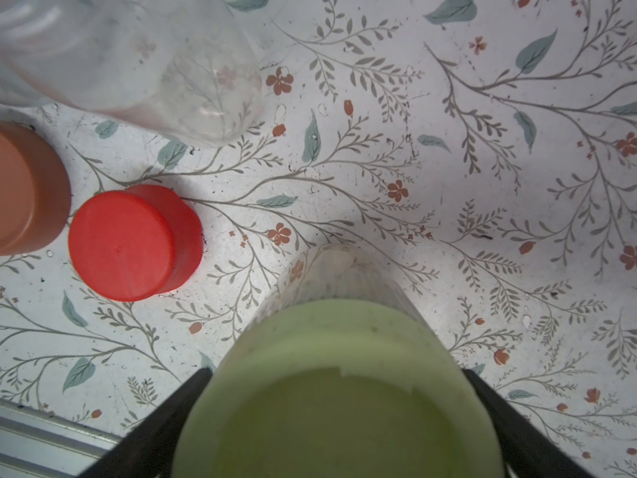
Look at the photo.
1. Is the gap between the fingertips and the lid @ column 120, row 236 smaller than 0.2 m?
yep
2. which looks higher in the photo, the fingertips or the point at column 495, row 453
the fingertips
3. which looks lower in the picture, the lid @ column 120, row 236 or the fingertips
the fingertips
